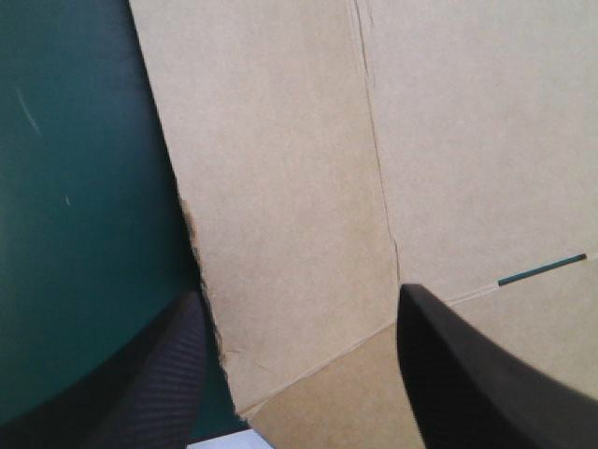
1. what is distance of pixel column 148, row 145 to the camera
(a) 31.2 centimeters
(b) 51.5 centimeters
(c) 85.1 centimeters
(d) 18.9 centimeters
(d) 18.9 centimeters
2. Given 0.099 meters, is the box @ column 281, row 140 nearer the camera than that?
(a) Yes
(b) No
(b) No
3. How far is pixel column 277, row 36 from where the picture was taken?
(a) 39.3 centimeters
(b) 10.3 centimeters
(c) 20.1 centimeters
(c) 20.1 centimeters
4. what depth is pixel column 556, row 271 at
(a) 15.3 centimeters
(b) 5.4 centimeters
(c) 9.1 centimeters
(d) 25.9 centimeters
(d) 25.9 centimeters
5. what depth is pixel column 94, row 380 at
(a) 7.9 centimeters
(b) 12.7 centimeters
(a) 7.9 centimeters
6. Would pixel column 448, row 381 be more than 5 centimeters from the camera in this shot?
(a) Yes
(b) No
(a) Yes
